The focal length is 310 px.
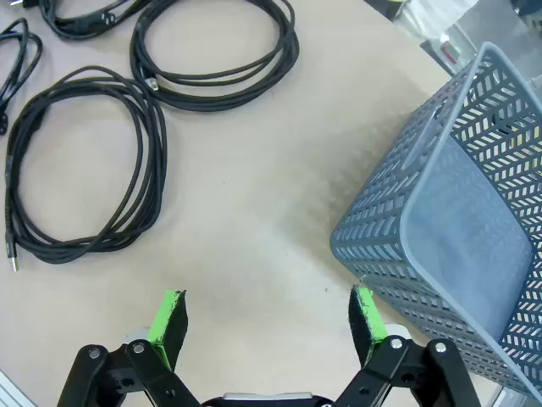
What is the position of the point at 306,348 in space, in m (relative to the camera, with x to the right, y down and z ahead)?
(0.032, 0.122, 0.250)

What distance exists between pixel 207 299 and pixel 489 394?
39.4 centimetres

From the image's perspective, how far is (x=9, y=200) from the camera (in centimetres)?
20.2

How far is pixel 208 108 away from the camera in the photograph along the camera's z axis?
25.4cm

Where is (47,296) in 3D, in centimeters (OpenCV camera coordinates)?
(-19.8, 7.6, 21.3)

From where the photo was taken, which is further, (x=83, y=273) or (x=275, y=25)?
(x=275, y=25)

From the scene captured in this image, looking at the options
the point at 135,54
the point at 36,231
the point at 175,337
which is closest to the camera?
the point at 175,337

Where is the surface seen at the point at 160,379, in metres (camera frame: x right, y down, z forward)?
(-0.032, 0.049, 0.076)

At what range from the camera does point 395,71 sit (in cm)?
30.9

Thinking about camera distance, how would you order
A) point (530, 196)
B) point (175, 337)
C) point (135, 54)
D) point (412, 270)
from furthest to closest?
point (530, 196), point (135, 54), point (412, 270), point (175, 337)

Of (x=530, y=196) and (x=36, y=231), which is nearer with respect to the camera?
(x=36, y=231)

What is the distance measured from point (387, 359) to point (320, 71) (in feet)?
0.915

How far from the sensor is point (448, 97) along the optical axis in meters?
0.192

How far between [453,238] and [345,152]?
153mm

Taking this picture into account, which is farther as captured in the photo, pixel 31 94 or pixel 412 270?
pixel 31 94

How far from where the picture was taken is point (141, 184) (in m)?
0.243

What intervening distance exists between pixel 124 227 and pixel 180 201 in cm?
5.3

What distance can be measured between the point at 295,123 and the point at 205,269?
0.153 metres

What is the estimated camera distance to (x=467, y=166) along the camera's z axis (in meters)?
0.306

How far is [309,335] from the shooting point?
0.829 ft

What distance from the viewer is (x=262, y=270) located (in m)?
0.252

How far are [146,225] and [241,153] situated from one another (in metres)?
0.100

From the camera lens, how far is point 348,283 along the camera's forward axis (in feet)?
0.869
